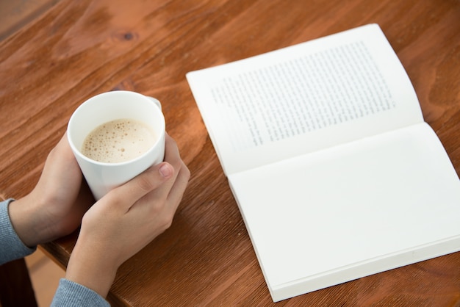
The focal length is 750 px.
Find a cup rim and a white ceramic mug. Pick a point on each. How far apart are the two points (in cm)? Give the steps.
Cup rim: pixel (123, 162), depth ~ 58.8 cm
White ceramic mug: pixel (107, 114), depth ~ 64.2 cm
Gap in the image plane ~ 4.6 cm
Depth gap = 64.2 - 58.8 = 5.4 cm
Distance = sqrt(gap in the image plane**2 + depth gap**2) = sqrt(4.6**2 + 5.4**2) = 7.1 cm
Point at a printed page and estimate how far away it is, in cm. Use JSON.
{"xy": [303, 99], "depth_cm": 76.9}
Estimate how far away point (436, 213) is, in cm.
70.1
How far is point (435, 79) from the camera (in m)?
0.801
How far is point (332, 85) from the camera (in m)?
0.777
